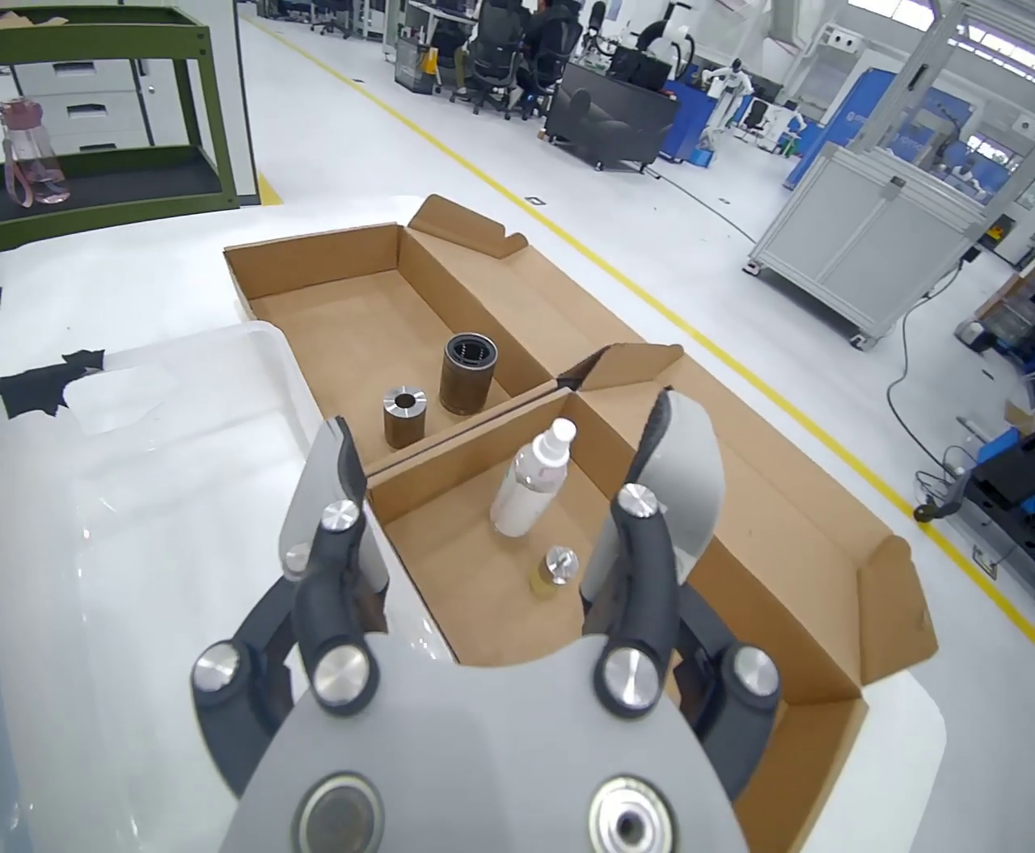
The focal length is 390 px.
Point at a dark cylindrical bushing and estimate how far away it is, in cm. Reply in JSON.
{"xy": [469, 363], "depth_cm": 36.5}
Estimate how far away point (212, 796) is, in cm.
20.3
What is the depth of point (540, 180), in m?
2.77
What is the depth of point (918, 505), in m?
1.49
